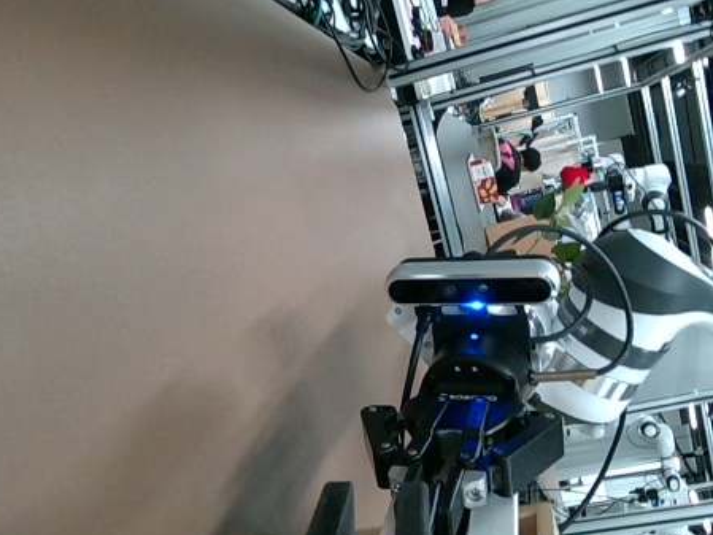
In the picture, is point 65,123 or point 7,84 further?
point 65,123

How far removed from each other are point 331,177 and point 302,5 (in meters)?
0.270

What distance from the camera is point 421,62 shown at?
1420 millimetres

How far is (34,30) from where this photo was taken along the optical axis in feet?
1.179

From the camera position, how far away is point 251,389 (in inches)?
19.45

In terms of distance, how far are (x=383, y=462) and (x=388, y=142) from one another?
37.95 inches

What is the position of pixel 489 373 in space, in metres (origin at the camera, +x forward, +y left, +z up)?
(0.333, -0.074, -0.059)

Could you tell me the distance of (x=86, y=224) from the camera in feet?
1.189

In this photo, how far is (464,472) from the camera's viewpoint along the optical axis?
1.000 feet

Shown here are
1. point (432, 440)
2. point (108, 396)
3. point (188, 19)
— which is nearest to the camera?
point (432, 440)

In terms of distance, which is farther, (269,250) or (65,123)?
(269,250)

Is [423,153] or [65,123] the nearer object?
[65,123]

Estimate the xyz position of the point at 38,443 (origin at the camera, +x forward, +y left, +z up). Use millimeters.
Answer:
(297, 147, -82)

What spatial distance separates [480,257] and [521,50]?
1.212m

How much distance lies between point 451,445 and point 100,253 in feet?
0.743

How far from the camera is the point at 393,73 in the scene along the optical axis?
138.3 centimetres

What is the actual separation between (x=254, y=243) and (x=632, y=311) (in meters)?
0.323

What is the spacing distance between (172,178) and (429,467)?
0.277 m

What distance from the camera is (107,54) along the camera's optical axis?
41.9 centimetres

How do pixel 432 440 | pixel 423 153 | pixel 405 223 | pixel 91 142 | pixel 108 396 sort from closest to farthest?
pixel 432 440 → pixel 108 396 → pixel 91 142 → pixel 405 223 → pixel 423 153

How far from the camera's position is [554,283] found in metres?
0.337

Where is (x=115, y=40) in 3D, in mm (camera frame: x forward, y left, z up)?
(431, 160, 152)

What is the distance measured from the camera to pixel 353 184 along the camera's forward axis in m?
0.917
